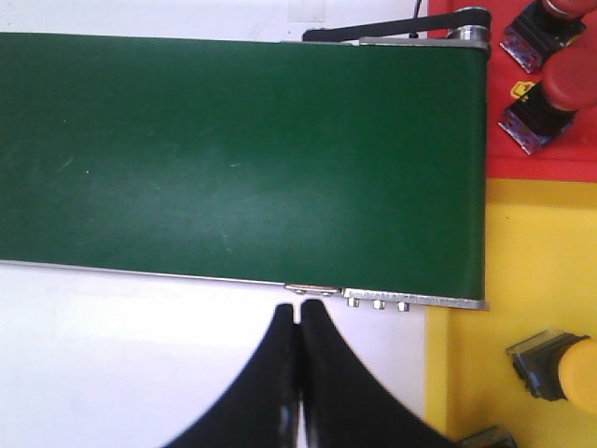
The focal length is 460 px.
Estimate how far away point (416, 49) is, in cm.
28.2
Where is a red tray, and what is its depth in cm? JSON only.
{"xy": [569, 159], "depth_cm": 32.5}
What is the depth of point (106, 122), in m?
0.29
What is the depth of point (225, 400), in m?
0.07
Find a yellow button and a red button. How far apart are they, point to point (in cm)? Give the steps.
Yellow button: at (576, 369), depth: about 23.3 cm
Red button: at (571, 70), depth: about 26.2 cm
Gap across the image: about 16.0 cm
Depth gap = 26.2 - 23.3 = 2.9 cm
Total distance = sqrt(gap across the image^2 + depth gap^2) = sqrt(16.0^2 + 2.9^2) = 16.3 cm
